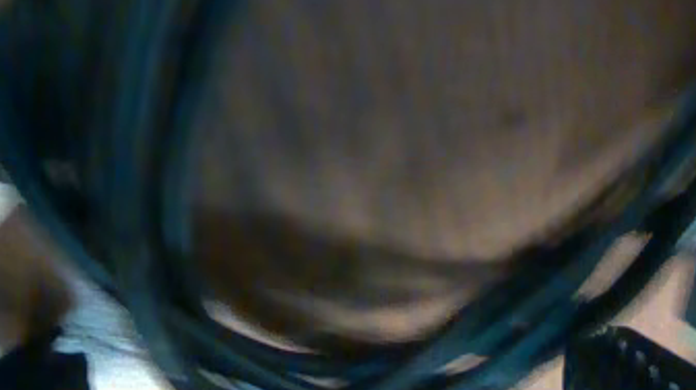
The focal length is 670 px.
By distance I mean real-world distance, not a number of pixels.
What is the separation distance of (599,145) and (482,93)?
34mm

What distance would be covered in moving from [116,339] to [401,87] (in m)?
0.06

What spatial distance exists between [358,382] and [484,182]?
40 millimetres

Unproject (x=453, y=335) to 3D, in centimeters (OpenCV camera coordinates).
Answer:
(1.9, 2.5, 12.6)

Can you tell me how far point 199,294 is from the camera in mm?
98

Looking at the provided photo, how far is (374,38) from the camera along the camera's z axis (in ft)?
0.28

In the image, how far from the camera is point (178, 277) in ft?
0.30

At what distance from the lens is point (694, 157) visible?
133 millimetres

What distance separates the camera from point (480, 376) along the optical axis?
132 millimetres

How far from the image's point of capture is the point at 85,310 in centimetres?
9.3

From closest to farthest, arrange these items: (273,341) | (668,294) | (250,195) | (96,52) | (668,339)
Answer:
(96,52), (250,195), (273,341), (668,294), (668,339)

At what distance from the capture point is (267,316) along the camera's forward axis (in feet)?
0.37

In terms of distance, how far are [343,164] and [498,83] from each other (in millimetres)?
26

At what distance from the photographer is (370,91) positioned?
0.296 feet

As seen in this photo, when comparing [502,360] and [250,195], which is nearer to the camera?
[250,195]

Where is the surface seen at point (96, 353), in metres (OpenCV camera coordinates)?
(-0.037, 0.023, 0.100)

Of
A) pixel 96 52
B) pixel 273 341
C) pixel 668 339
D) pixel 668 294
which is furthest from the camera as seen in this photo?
pixel 668 339

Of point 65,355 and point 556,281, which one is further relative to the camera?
point 556,281

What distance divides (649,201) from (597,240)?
1.3 centimetres

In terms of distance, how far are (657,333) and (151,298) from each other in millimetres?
157

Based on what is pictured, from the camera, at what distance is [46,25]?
0.07m

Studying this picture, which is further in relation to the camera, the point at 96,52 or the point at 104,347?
the point at 104,347

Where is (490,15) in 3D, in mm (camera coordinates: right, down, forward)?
(19, -25, 91)
